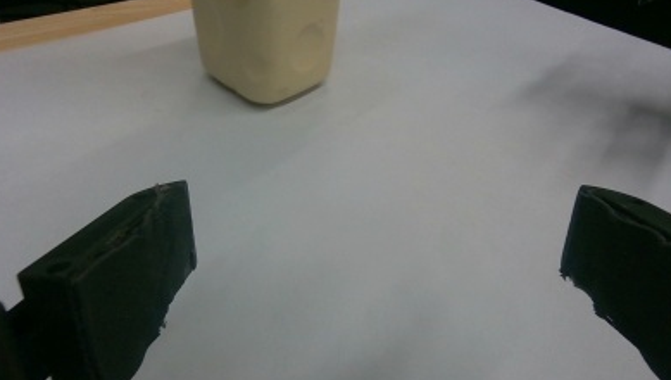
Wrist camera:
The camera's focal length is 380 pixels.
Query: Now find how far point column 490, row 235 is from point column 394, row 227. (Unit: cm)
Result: 5.8 cm
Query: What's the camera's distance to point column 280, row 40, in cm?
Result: 23.5 cm
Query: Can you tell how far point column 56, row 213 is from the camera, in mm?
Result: 193 mm
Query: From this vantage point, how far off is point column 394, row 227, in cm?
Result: 21.2 cm
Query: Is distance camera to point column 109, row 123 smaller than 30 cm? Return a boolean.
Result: true
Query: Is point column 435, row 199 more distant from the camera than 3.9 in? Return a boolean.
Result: true
